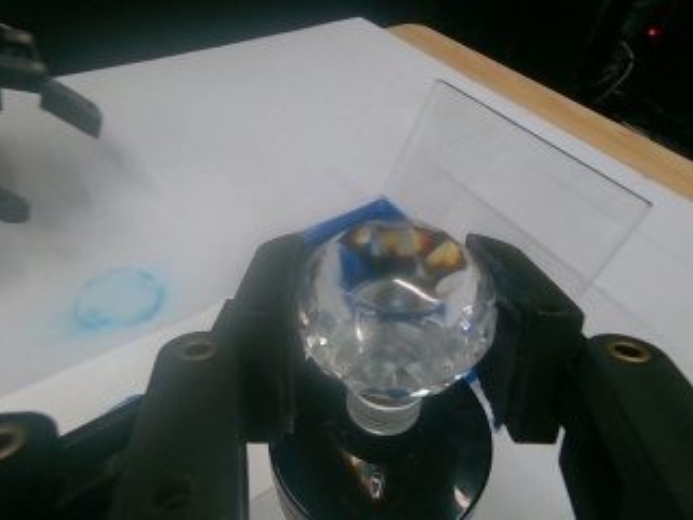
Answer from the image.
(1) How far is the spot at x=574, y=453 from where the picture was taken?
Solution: The spot at x=574, y=453 sits 7.0 cm from the camera.
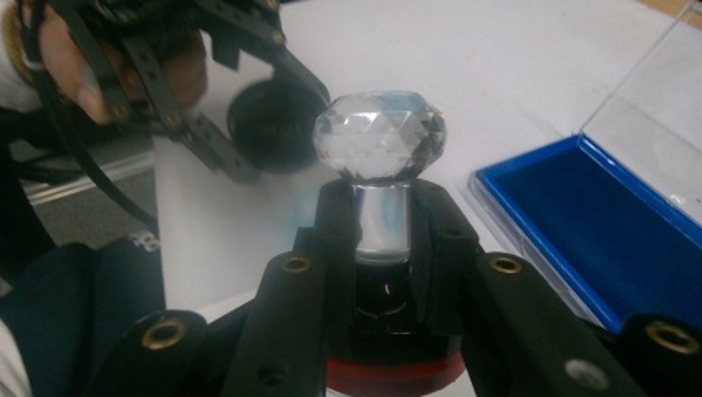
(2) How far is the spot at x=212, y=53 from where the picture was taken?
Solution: The spot at x=212, y=53 sits 21.5 cm from the camera.
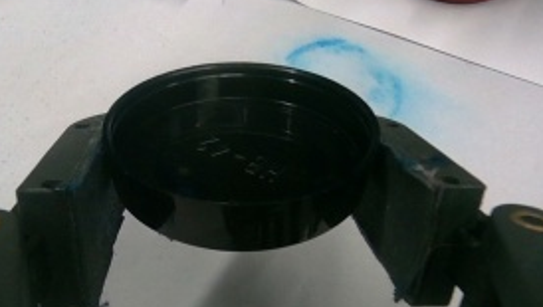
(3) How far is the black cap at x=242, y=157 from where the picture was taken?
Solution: The black cap at x=242, y=157 sits 9.3 cm from the camera.
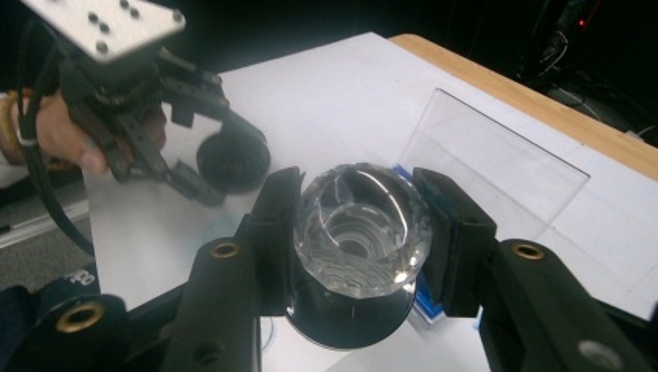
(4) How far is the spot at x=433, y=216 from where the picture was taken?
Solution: The spot at x=433, y=216 sits 8.7 cm from the camera.
